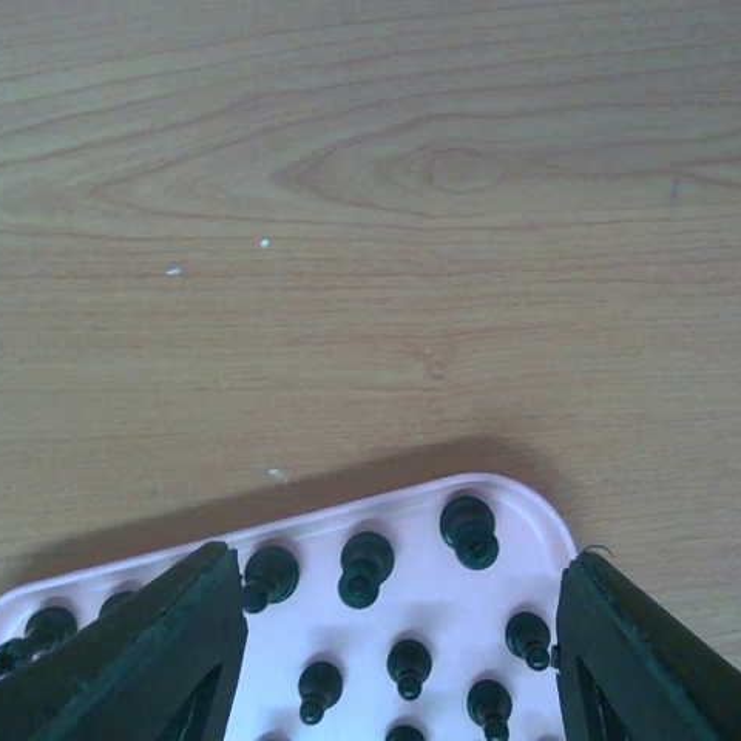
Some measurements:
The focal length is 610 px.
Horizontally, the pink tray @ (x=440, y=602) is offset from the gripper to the right.
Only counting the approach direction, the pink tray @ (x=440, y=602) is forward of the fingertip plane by 87 millimeters.
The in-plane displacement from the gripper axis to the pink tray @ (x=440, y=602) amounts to 12 millimeters right and 96 millimeters down.
